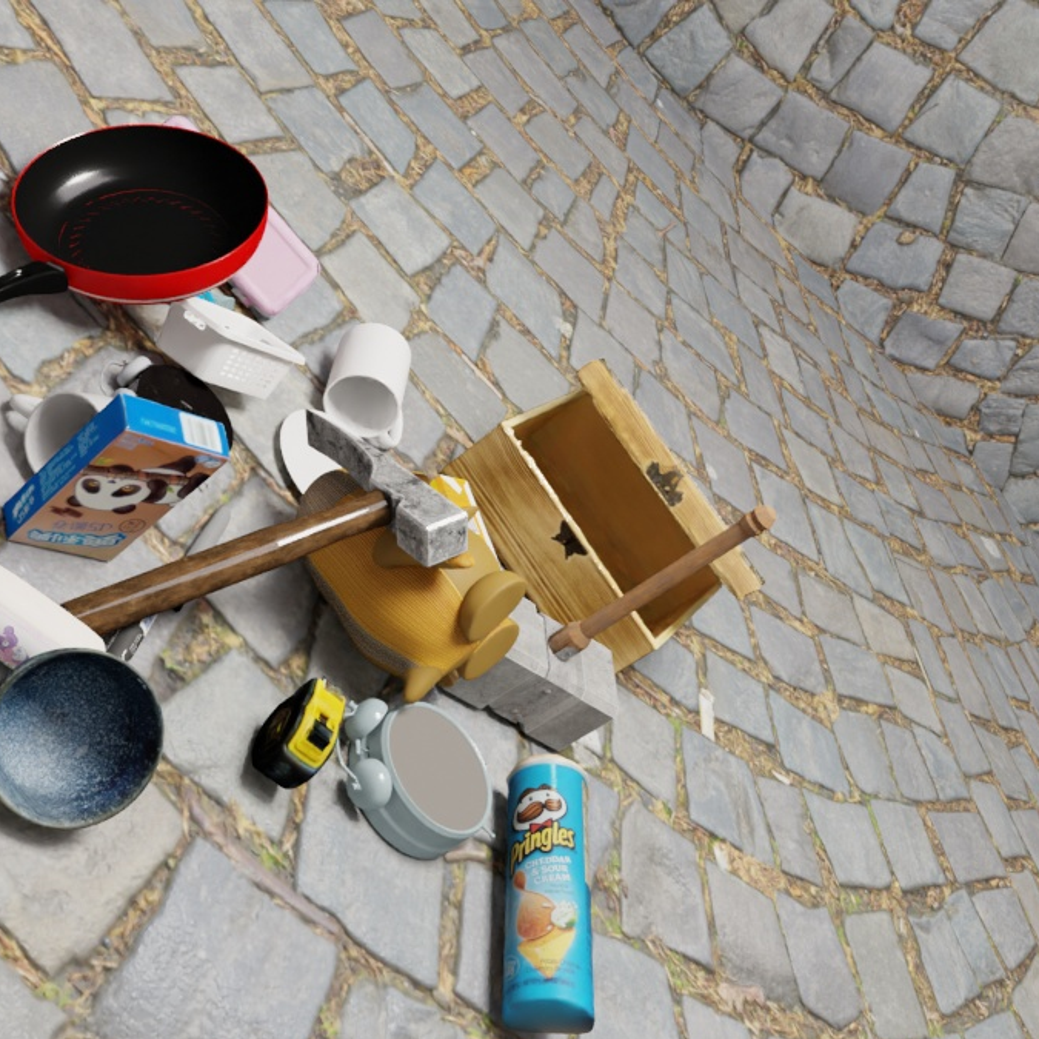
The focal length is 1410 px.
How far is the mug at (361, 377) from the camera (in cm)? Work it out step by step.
Opposite edges: (374, 322), (374, 444)
Actual size across the view ≈ 11.9 cm
Size in pixels = 444 − 322 = 122 px
Distance = focal length × actual size ÷ size in pixels = 1410 × 11.9 ÷ 122 = 137.5 cm
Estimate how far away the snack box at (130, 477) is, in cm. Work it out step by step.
Opposite edges: (38, 547), (192, 413)
Actual size across the view ≈ 14.2 cm
Size in pixels = √((192 − 38)² + (547 − 413)²) = 204 px
Distance = focal length × actual size ÷ size in pixels = 1410 × 14.2 ÷ 204 = 98.1 cm
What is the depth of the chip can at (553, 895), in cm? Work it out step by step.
Opposite edges: (547, 754), (547, 1032)
Actual size across the view ≈ 22.6 cm
Size in pixels = 1032 − 754 = 278 px
Distance = focal length × actual size ÷ size in pixels = 1410 × 22.6 ÷ 278 = 114.6 cm
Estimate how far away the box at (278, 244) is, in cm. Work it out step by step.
Opposite edges: (163, 122), (307, 290)
Actual size across the view ≈ 21.1 cm
Size in pixels = √((307 − 163)² + (290 − 122)²) = 221 px
Distance = focal length × actual size ÷ size in pixels = 1410 × 21.1 ÷ 221 = 134.6 cm
